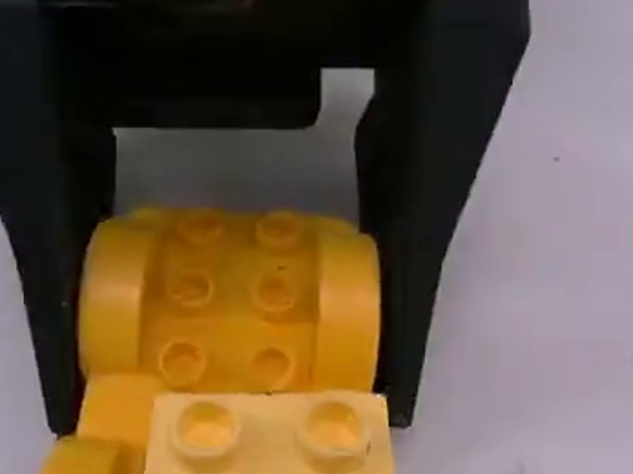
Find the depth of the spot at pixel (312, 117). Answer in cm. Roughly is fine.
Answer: 18 cm
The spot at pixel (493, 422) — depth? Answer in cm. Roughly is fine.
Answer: 16 cm
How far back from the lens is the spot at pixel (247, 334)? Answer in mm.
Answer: 135 mm
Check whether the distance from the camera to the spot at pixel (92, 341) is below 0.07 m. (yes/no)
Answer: No
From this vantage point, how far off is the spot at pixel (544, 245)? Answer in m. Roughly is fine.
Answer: 0.19 m
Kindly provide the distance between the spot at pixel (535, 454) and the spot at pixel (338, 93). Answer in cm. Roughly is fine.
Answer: 12 cm
